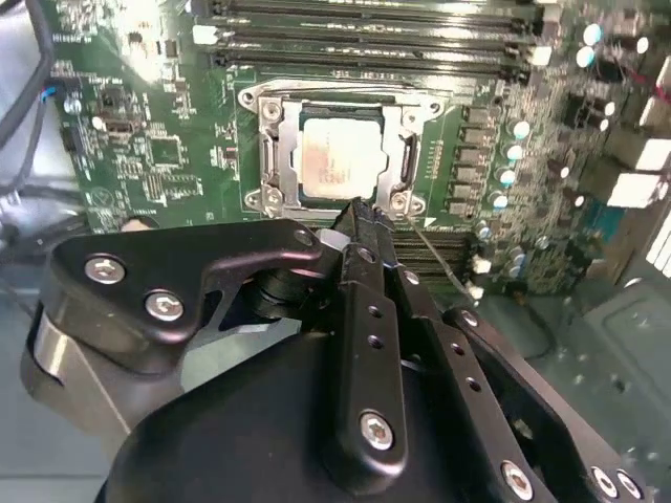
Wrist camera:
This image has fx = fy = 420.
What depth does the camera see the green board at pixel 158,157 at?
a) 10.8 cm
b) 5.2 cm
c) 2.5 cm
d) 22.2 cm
d
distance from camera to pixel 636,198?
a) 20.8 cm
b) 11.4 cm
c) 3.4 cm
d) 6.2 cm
a
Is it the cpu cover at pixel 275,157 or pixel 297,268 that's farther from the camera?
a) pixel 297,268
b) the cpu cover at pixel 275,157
b
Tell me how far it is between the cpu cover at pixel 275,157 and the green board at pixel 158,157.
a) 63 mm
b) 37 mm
a
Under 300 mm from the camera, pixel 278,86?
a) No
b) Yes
b
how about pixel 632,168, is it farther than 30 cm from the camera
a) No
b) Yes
a
